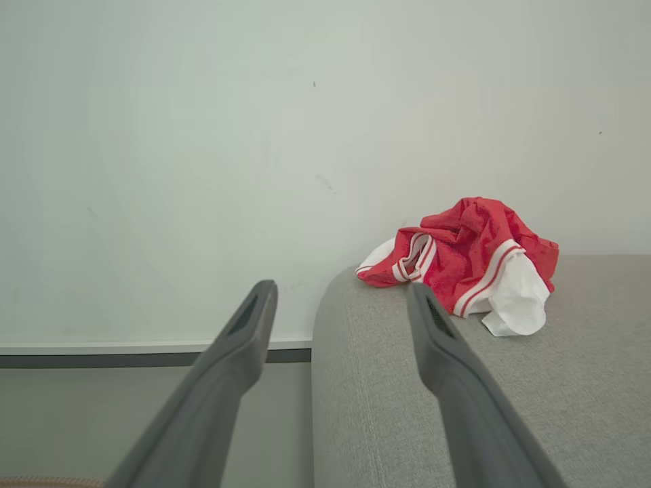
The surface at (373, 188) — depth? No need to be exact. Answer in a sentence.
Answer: It's 64 cm away.
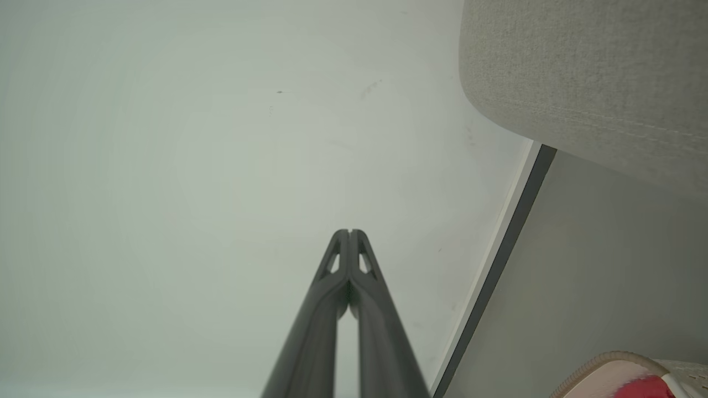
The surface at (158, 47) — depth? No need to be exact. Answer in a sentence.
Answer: It's 45 cm away.
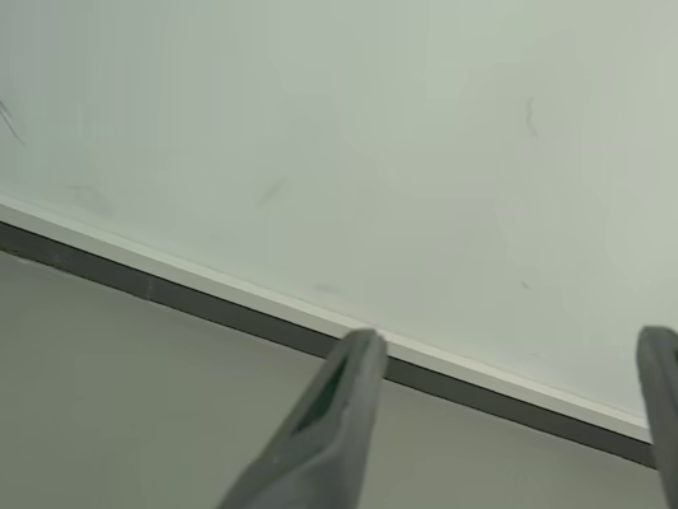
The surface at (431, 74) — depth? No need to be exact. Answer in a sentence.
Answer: It's 57 cm away.
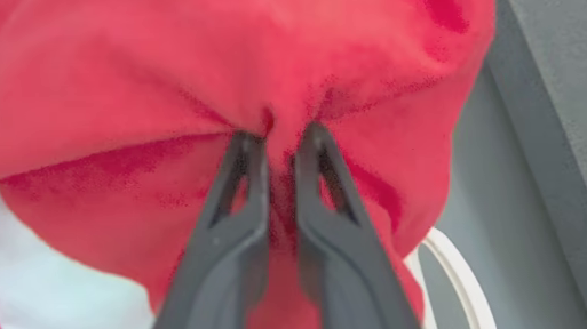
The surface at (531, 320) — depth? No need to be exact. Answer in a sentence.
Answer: It's 51 cm away.
